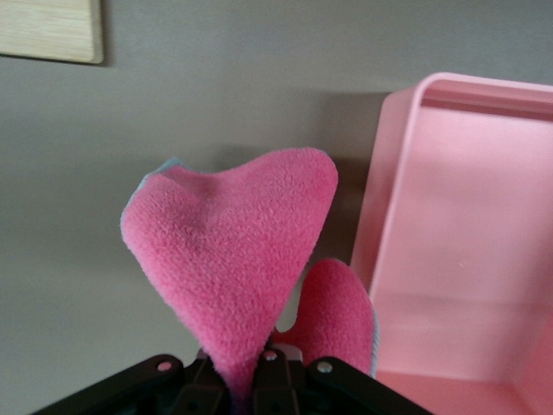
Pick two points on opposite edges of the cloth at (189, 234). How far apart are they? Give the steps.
Actual span ≈ 8.0 cm
Opposite edges: (126, 206), (296, 281)
Span in the image = sqrt((296 - 126)^2 + (281 - 206)^2) = 186 px
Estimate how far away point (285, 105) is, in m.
0.296
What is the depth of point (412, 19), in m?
0.271
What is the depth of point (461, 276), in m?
0.342
